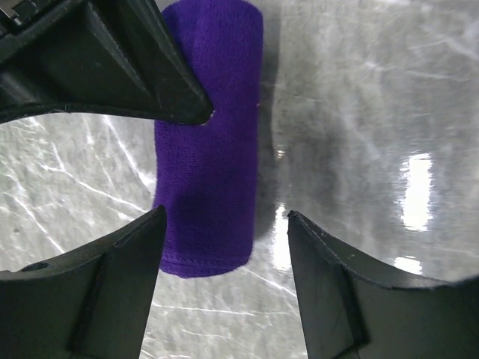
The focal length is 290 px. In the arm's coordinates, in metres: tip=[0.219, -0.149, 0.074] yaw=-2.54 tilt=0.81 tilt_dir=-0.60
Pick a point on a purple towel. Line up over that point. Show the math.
Purple towel: at (208, 161)
Spot straight below the gripper: (238, 209)
Error right in the picture: about -0.014 m
Error up in the picture: about 0.027 m
Picture right, in the arm's axes = (cos(yaw), sin(yaw)) = (cos(-2.54), sin(-2.54)) = (-0.824, -0.566)
Picture up, in the arm's axes = (-sin(yaw), cos(yaw)) = (0.566, -0.824)
Move = error right * picture right + error up * picture up = -0.014 * (-0.824, -0.566) + 0.027 * (0.566, -0.824) = (0.027, -0.014) m
New position = tip + move = (0.219, -0.149) + (0.027, -0.014) = (0.246, -0.163) m
Distance to move = sqrt(0.027^2 + (-0.014)^2) = 0.030 m
Lined up before the move (within 0.02 m)? 0.030 >= 0.02, so no
